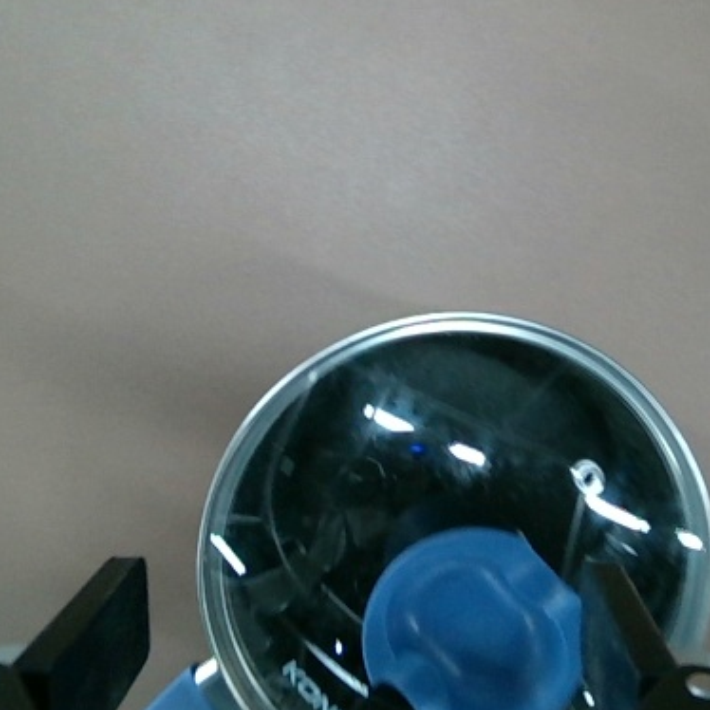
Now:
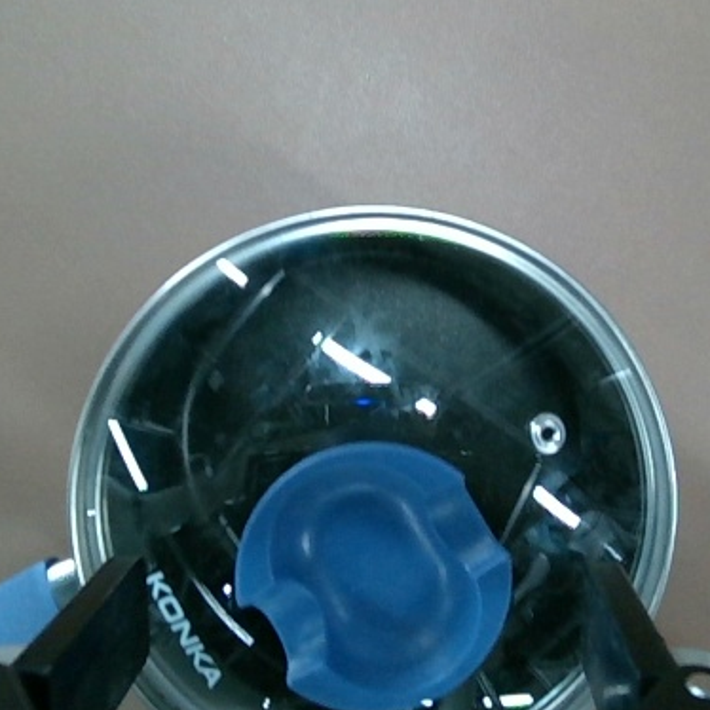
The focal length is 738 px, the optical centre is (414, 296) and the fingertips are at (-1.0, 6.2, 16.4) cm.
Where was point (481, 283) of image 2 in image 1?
[502, 352]
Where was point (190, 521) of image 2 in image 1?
[297, 598]
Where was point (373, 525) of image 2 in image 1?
[464, 594]
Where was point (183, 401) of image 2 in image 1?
[263, 490]
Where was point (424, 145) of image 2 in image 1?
[422, 225]
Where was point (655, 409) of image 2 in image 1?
[676, 429]
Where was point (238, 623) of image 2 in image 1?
[354, 677]
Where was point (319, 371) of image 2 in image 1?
[382, 442]
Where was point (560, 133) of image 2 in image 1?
[540, 186]
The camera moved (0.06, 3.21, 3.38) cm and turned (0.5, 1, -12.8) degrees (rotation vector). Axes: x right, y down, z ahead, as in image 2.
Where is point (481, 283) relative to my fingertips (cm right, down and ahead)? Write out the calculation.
Same point in image 1: (502, 352)
Lens distortion: small
Corrected for the turn = (502, 352) rotated by (-0.5, -1, 12.8) degrees = (474, 375)
Disparity in y = 375 - 283 = 92 px
Pixels from centre = 375 - 296 = 79 px
Depth = (focal length * move down - pixels from centre * move ahead) / disparity = (738 * 3.21 - 79 * 3.38) / 92 = (2368.98 - 267.02) / 92 = 2101.96 / 92 = 22.8 cm
Right of the camera = (x - centre x) * depth / focal length = (481 - 414) * 22.8 / 738 = 2.1 cm
Down from the camera = (y - centre y) * depth / focal length = (283 - 296) * 22.8 / 738 = -0.4 cm
Offset = (right, down, depth) - fingertips = (2.1, -0.4, 22.8) - (-1.0, 6.2, 16.4) = (3.1, -6.6, 6.4) cm
If I closed now, would that point be between the fingertips? no
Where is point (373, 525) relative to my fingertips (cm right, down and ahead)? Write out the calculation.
Same point in image 1: (464, 594)
Lens distortion: small
Corrected for the turn = (464, 594) rotated by (-0.5, -1, 12.8) degrees = (383, 604)
Disparity in y = 604 - 525 = 79 px
Pixels from centre = 604 - 296 = 308 px
Depth = (focal length * move down - pixels from centre * move ahead) / disparity = (738 * 3.21 - 308 * 3.38) / 79 = (2368.98 - 1041.04) / 79 = 1327.94 / 79 = 16.8 cm
Right of the camera = (x - centre x) * depth / focal length = (373 - 414) * 16.8 / 738 = -0.9 cm
Down from the camera = (y - centre y) * depth / focal length = (525 - 296) * 16.8 / 738 = 5.2 cm
Offset = (right, down, depth) - fingertips = (-0.9, 5.2, 16.8) - (-1.0, 6.2, 16.4) = (0.1, -1.0, 0.4) cm
If I closed now, would that point be between the fingertips? yes
